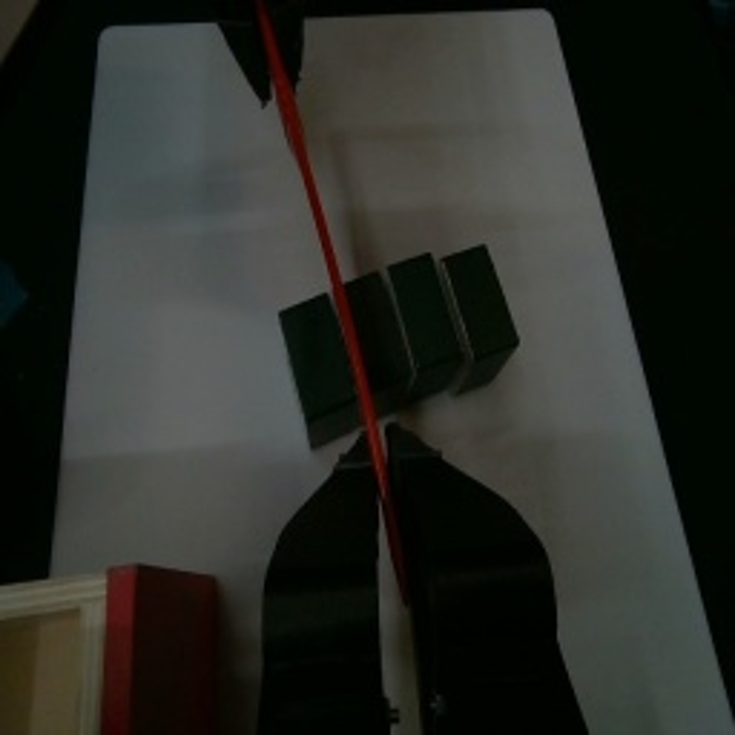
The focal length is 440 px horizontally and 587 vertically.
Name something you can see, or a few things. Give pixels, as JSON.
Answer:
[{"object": "knife", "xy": [348, 320]}]

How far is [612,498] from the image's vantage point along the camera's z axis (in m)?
0.178

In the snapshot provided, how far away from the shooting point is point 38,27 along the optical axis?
0.241 meters

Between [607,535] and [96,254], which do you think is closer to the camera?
[607,535]

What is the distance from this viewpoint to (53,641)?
15.5 cm

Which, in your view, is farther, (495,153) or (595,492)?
(495,153)

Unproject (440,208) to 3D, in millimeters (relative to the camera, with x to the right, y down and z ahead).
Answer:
(35, -59, 215)

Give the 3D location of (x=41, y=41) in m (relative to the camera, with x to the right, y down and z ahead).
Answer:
(-0.177, -0.133, 0.238)

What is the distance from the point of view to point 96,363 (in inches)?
7.29

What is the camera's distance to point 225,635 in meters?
0.157

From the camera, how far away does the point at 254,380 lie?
0.186 m

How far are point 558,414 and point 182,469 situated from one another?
0.155m

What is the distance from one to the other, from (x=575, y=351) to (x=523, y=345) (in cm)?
2.3

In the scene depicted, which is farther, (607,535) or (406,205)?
(406,205)

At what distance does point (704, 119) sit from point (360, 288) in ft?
0.732

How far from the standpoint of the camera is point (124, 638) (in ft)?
0.299

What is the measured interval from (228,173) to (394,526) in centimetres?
16.3

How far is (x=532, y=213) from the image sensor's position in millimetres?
217
